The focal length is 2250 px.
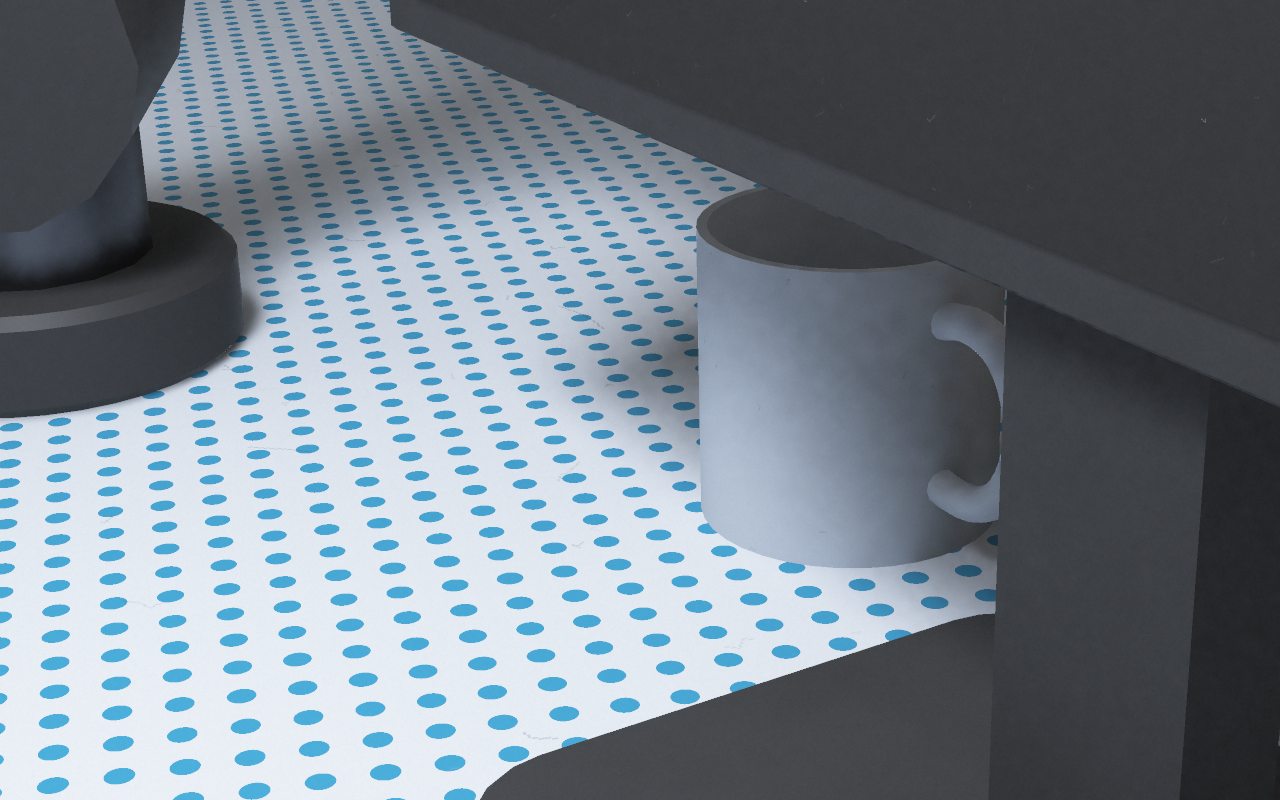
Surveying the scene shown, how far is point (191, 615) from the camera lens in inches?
23.81

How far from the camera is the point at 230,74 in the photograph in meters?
1.164

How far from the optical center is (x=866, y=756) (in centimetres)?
51.0

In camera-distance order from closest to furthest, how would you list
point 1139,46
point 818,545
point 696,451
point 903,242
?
point 1139,46, point 903,242, point 818,545, point 696,451

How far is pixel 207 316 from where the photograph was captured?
76.5cm

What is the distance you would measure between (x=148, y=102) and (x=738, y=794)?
0.361m

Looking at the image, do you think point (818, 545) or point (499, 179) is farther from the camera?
point (499, 179)

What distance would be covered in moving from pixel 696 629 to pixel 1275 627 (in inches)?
7.85

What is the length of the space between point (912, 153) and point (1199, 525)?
90 mm

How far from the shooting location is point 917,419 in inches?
23.86

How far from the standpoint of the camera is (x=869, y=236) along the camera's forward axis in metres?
0.670

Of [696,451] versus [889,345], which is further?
[696,451]

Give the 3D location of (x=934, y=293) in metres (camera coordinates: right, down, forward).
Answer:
(0.078, -0.028, 0.594)

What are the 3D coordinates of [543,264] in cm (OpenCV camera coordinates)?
(-3.7, -5.2, 86.8)

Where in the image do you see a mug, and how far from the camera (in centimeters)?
[842, 389], 60.0 centimeters

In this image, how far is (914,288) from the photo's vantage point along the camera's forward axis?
59.1cm

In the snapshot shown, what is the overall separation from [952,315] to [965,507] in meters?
0.053

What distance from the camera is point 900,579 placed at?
0.613m
